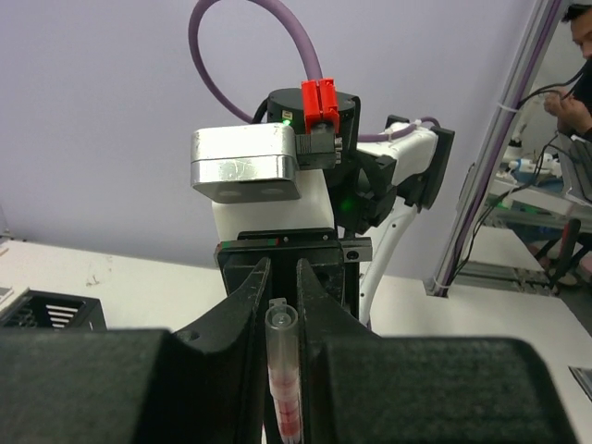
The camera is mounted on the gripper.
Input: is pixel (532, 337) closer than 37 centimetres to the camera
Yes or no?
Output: No.
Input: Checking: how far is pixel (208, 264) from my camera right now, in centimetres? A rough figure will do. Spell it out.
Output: Eighty-seven centimetres.
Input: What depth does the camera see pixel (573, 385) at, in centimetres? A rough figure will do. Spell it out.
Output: Sixty-four centimetres.
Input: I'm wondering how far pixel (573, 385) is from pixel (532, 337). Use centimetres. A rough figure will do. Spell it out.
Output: Eleven centimetres.
